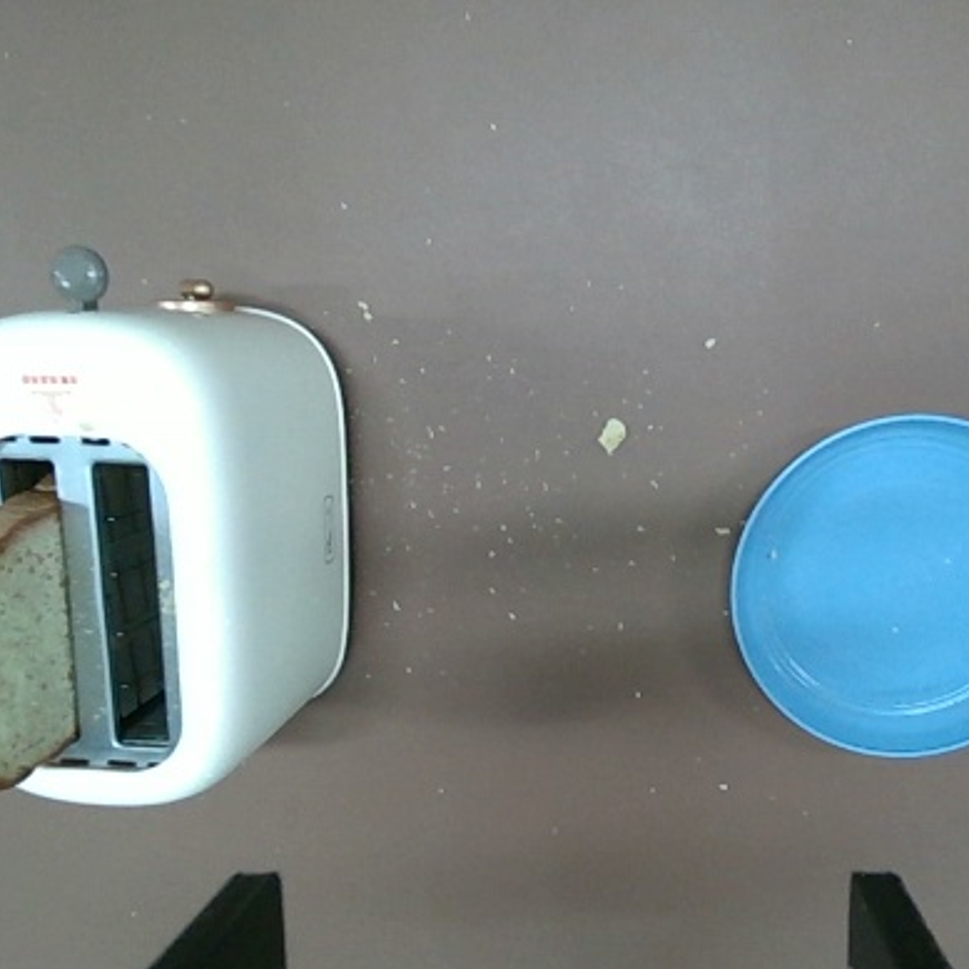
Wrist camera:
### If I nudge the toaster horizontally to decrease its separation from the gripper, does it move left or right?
Right.

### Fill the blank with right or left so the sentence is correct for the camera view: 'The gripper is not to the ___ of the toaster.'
Left.

